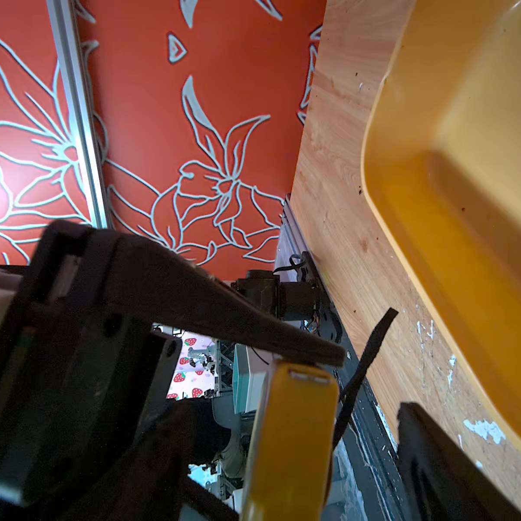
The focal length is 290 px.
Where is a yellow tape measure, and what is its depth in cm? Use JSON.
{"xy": [288, 443], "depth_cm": 8.6}
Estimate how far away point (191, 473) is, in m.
0.084
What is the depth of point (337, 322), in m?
0.433
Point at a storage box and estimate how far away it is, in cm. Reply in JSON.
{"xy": [432, 253], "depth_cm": 20.1}
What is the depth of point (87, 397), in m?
0.090
